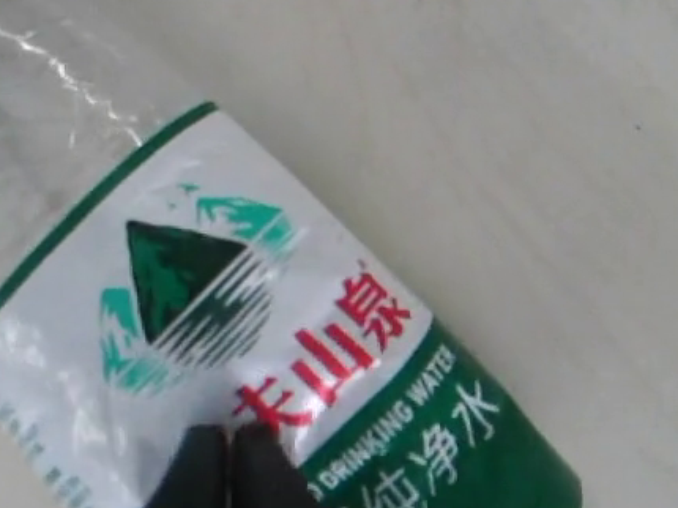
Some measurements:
the move, not forward, that aims the claw at the bottle at 215,275? Round it. Answer: 0 centimetres to the left and 3 centimetres up.
Is the bottle at 215,275 still farther away than 3 centimetres along the line the tool tip is pointing? Write 1 for yes and 0 for no. Answer: 0
